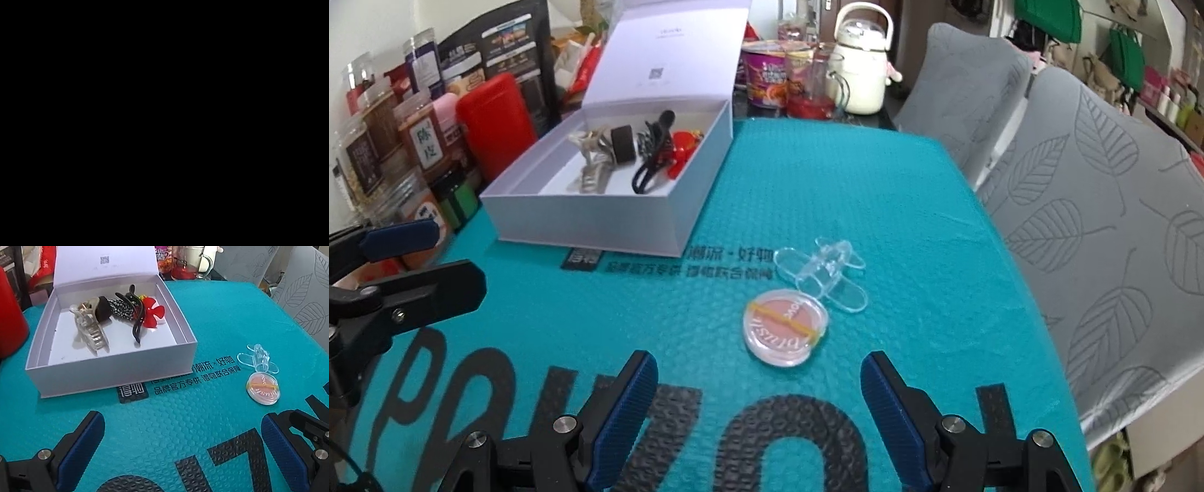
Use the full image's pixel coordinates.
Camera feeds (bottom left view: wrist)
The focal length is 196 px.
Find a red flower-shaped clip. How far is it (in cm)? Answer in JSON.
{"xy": [153, 315], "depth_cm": 33.6}
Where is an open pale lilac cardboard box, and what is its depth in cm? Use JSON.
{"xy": [106, 345], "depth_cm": 29.3}
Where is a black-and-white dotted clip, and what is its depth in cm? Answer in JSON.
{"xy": [122, 310], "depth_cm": 33.3}
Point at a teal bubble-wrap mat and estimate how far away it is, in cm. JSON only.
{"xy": [214, 332], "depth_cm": 35.0}
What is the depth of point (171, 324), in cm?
32.4
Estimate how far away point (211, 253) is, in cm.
53.0
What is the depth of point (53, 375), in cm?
19.8
